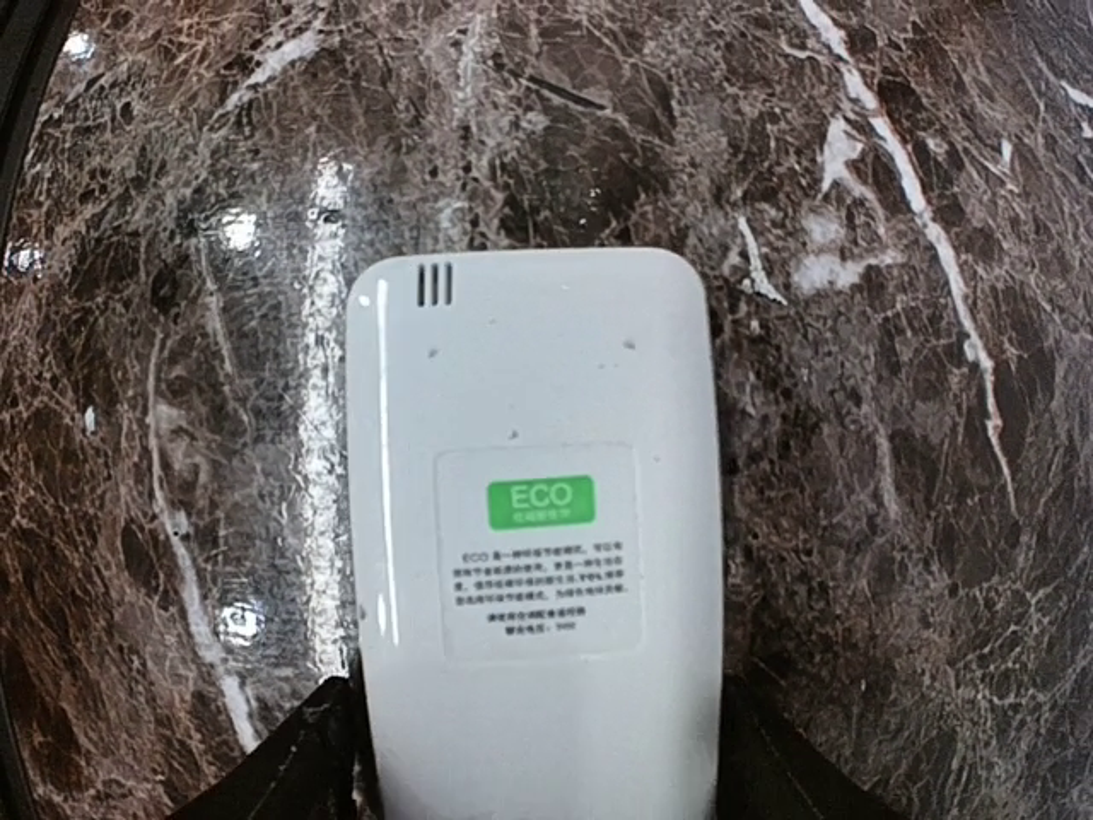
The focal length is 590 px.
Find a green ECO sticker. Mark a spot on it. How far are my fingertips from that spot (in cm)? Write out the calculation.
Where the fingertips would meet: at (532, 708), depth ≈ 9.4 cm
Green ECO sticker: at (542, 503), depth ≈ 8.3 cm
Ahead = object depth − fingertip depth = 8.3 − 9.4 = -1.1 cm
Right of the fingertips ≈ 0.1 cm
Down from the fingertips ≈ -3.9 cm
Straight-line distance = √(ahead² + right² + down²) = √((-1.1)² + 0.1² + (-3.9)²) = 4.1 cm
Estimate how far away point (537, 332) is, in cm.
8.5
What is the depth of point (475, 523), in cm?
8.3
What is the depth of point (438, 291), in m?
0.085
